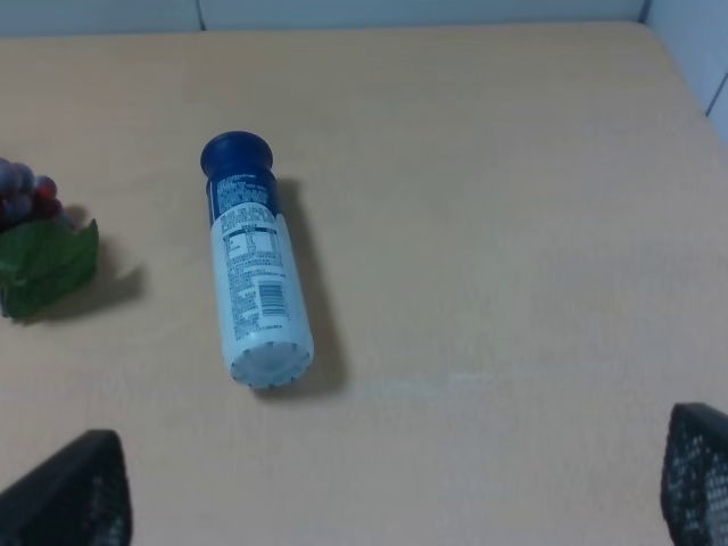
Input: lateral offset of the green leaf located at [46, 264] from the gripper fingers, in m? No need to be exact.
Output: 0.18 m left
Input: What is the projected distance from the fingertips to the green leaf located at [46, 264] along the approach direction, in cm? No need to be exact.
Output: 29 cm
